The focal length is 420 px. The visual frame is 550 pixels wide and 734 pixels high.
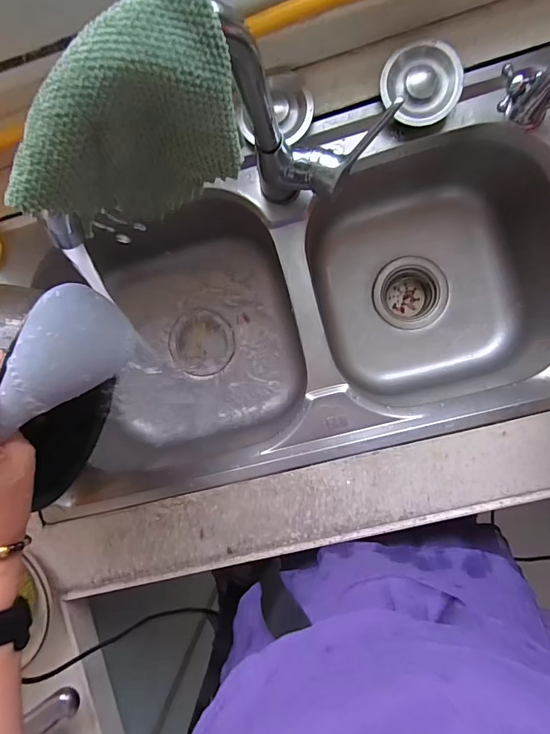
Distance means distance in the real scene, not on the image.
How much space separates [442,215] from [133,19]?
0.521 m

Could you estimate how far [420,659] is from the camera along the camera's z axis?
22.0 cm

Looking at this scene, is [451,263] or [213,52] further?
[451,263]

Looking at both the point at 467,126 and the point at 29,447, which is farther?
the point at 467,126

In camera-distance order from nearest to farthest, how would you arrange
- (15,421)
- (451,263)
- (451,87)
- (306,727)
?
(306,727)
(15,421)
(451,87)
(451,263)

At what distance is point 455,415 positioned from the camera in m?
0.479

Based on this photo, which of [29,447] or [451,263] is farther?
[451,263]

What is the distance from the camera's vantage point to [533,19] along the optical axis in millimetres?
447

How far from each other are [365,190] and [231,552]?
20.04 inches

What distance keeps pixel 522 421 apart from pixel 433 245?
290 mm

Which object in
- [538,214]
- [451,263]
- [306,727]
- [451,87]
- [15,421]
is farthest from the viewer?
[451,263]

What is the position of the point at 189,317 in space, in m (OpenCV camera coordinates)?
(-0.141, -0.081, 0.691)

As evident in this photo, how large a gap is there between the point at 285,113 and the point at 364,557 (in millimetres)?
484

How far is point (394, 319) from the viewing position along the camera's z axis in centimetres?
65.3

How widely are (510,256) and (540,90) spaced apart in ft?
1.167

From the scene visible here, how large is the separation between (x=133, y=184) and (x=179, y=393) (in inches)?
17.97

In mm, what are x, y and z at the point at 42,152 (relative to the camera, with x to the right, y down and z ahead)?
(-111, -102, 201)

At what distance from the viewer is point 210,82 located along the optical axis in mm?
212

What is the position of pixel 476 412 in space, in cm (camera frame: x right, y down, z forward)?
(22.7, 5.1, 47.4)

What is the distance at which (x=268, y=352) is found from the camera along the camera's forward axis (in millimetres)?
678

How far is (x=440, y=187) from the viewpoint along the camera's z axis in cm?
59.3

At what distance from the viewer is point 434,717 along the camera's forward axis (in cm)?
18.0

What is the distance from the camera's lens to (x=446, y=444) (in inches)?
18.58
